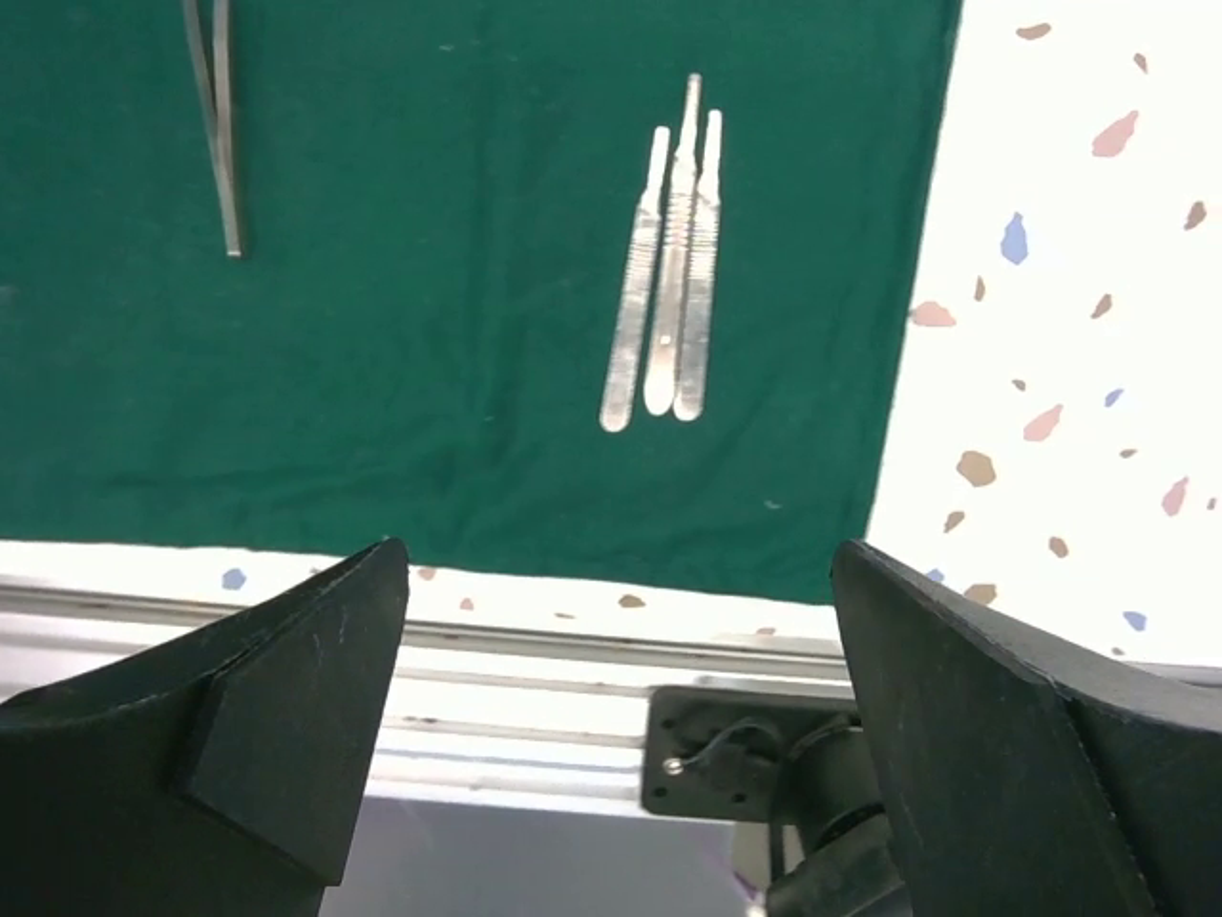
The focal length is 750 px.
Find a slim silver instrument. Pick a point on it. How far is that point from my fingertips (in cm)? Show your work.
Where the fingertips would meet: at (619, 561), depth ≈ 14.9 cm
Slim silver instrument: at (646, 224), depth ≈ 30.6 cm
Ahead = object depth − fingertip depth = 30.6 − 14.9 = 15.7 cm
Right of the fingertips ≈ 1.0 cm
Down from the fingertips ≈ -11.8 cm
Straight-line distance = √(ahead² + right² + down²) = √(15.7² + 1.0² + (-11.8)²) = 19.7 cm
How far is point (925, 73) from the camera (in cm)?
28.9
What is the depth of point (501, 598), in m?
0.36
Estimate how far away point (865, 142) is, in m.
0.30
